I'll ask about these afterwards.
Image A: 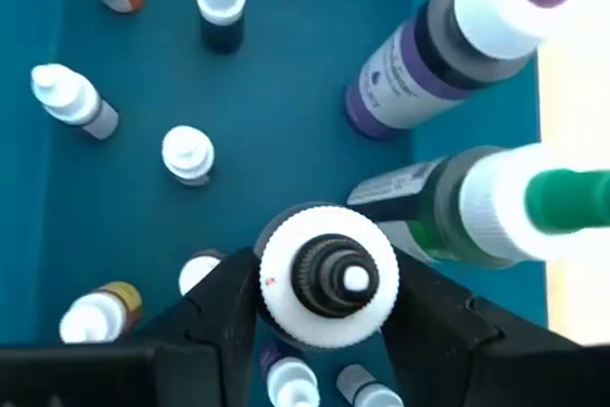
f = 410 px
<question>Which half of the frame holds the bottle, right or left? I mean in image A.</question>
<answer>left</answer>
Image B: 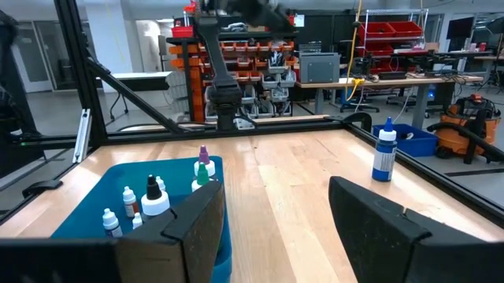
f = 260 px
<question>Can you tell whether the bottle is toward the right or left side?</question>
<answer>right</answer>
